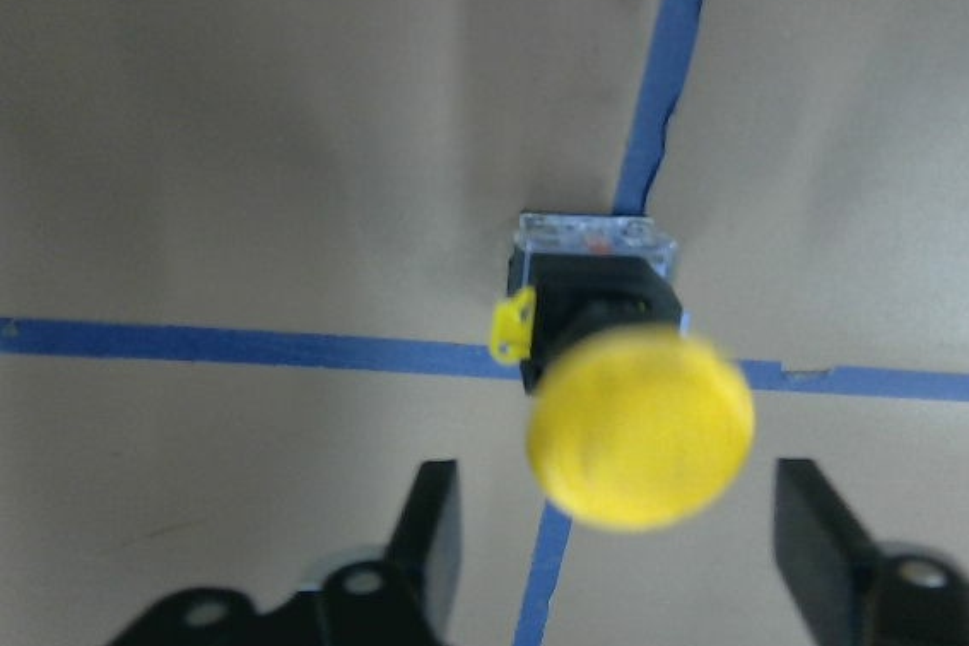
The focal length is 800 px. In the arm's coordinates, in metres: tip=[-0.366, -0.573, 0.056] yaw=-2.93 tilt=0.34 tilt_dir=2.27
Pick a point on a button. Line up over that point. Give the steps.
Button: pixel (636, 405)
Going straight down, the gripper lands at: (571, 344)
Error right in the picture ≈ -0.001 m
Error up in the picture ≈ 0.034 m (as if seen from straight overhead; perspective puts the point's pixel below the landing spot)
Picture right, in the arm's axes = (cos(yaw), sin(yaw)) = (cos(-2.93), sin(-2.93)) = (-0.978, -0.210)
Picture up, in the arm's axes = (-sin(yaw), cos(yaw)) = (0.210, -0.978)
Move = error right * picture right + error up * picture up = -0.001 * (-0.978, -0.210) + 0.034 * (0.210, -0.978) = (0.008, -0.033) m
Goal = tip + move = (-0.366, -0.573) + (0.008, -0.033) = (-0.358, -0.606) m
Distance to move = sqrt(0.008^2 + (-0.033)^2) = 0.034 m
Lined up to begin with (within 0.02 m)? 0.034 >= 0.02, so no
